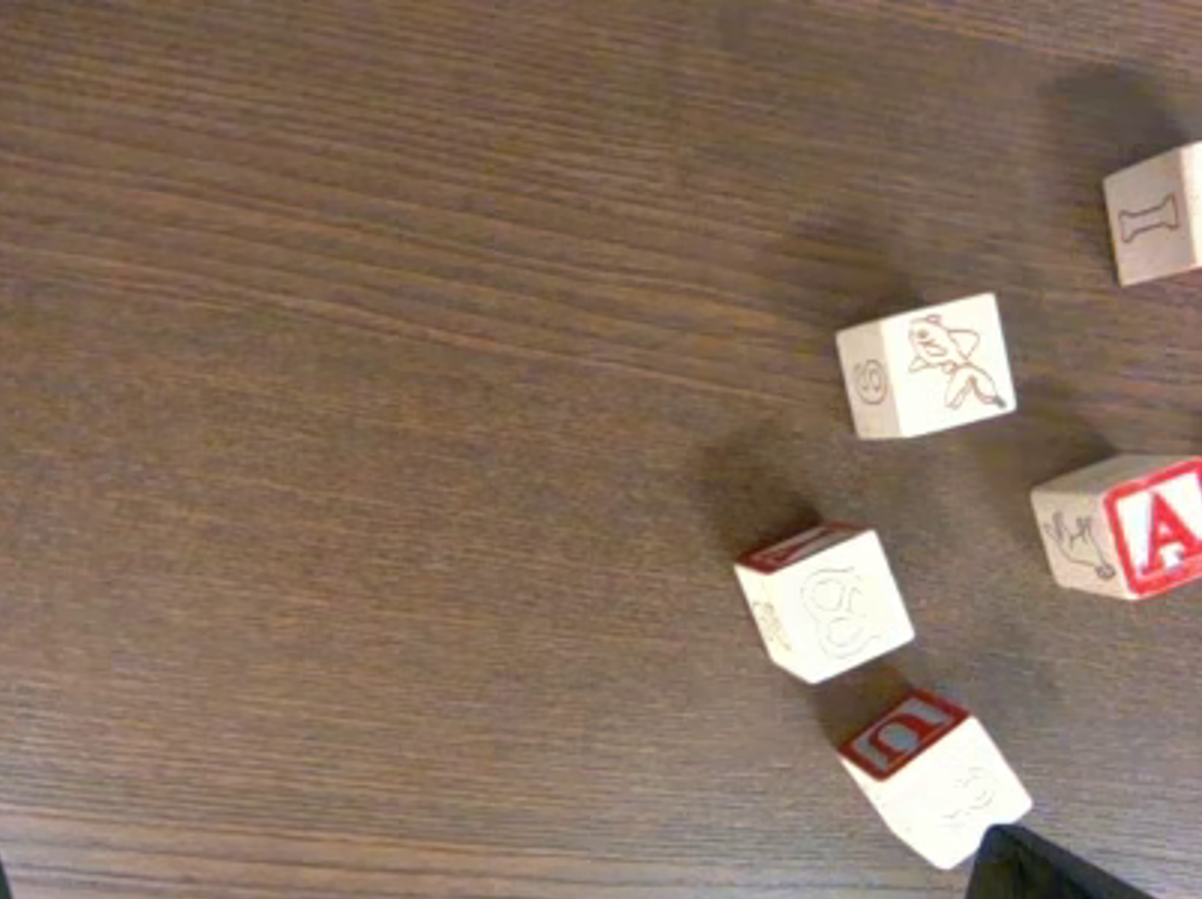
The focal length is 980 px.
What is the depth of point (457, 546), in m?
0.267
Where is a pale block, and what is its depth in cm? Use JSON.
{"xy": [924, 358], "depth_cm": 24.0}
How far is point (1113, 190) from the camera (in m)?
0.265
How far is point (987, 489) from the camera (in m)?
0.275
